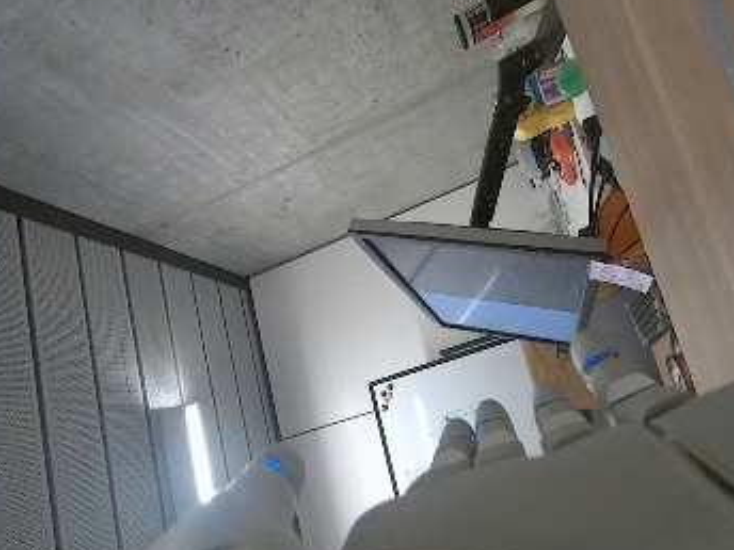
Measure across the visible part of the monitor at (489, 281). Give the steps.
Real size ~ 35.6 cm
Edges: (382, 269), (594, 293)
Size in the image = sqrt((594 - 382)**2 + (293 - 269)**2) = 213 px
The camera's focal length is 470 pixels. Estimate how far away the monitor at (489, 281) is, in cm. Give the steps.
Depth = focal length * real size / size in the image = 470 * 35.6 / 213 = 78.6 cm
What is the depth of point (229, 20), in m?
1.177
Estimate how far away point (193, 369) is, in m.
2.094
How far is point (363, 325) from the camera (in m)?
2.479
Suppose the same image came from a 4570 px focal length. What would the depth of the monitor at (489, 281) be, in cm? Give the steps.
Depth = focal length * real size / size in the image = 4570 * 35.6 / 213 = 763.8 cm
